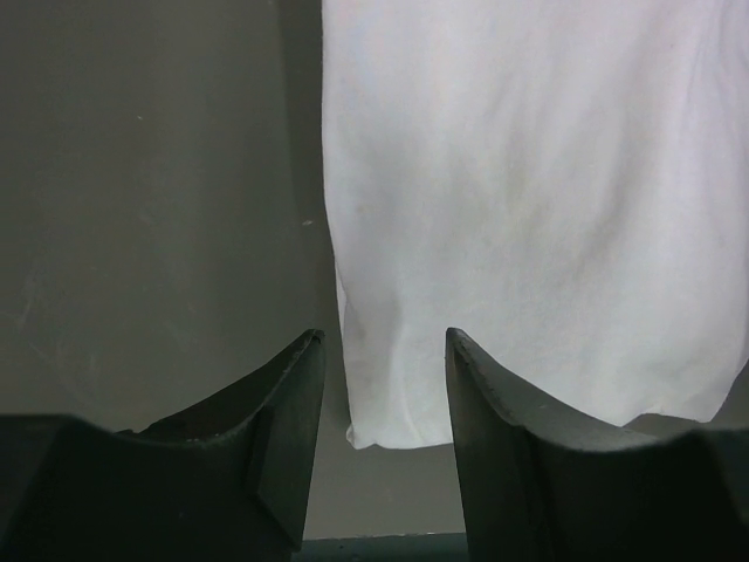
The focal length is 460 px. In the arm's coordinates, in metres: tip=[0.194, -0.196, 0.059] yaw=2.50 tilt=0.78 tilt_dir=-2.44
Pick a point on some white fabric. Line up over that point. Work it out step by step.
White fabric: pixel (536, 158)
Spot straight below the gripper: (368, 323)
Offset right in the picture ≈ 0.057 m
Offset up in the picture ≈ 0.060 m
Picture right, in the arm's axes = (cos(yaw), sin(yaw)) = (cos(2.50), sin(2.50)) = (-0.801, 0.598)
Picture up, in the arm's axes = (-sin(yaw), cos(yaw)) = (-0.598, -0.801)
Move = offset right × picture right + offset up × picture up = 0.057 × (-0.801, 0.598) + 0.060 × (-0.598, -0.801) = (-0.082, -0.014) m
Target = tip + move = (0.194, -0.196) + (-0.082, -0.014) = (0.112, -0.210) m
Length of the move = √((-0.082)² + (-0.014)²) = 0.083 m
Lined up before the move (within 0.02 m)? 0.083 ≥ 0.02, so no
